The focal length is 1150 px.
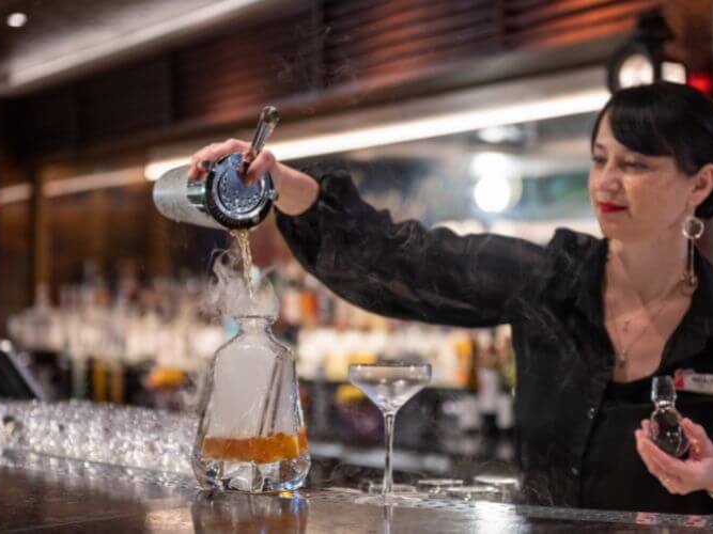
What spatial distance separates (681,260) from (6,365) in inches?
57.5

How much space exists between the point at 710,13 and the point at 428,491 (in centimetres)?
231

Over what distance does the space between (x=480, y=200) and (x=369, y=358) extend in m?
0.80

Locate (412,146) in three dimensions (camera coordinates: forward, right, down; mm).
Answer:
(4638, 224, -485)

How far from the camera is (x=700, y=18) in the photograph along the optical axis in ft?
11.2

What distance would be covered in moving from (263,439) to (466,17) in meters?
2.68

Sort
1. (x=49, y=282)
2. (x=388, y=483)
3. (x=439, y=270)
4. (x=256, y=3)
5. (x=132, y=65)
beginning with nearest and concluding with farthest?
(x=388, y=483) → (x=439, y=270) → (x=256, y=3) → (x=132, y=65) → (x=49, y=282)

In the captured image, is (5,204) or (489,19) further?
(5,204)

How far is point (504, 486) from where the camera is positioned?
1848 millimetres

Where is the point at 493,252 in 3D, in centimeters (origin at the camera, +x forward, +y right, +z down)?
(201, 24, -3)

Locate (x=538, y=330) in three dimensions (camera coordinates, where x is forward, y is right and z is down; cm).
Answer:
(199, 31, 11)

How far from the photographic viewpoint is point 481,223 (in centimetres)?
455

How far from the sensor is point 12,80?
3.85 metres

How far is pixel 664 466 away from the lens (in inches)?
63.2

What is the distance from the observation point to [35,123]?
255 inches

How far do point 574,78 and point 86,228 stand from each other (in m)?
3.94

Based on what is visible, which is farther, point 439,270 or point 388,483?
point 439,270

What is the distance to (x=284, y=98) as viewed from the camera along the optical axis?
9.61 feet

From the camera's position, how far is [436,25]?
155 inches

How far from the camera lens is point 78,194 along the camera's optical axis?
6999 millimetres

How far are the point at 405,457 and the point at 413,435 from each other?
0.10m

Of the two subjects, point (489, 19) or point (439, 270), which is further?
point (489, 19)

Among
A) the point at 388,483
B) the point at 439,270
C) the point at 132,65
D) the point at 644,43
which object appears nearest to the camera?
the point at 388,483
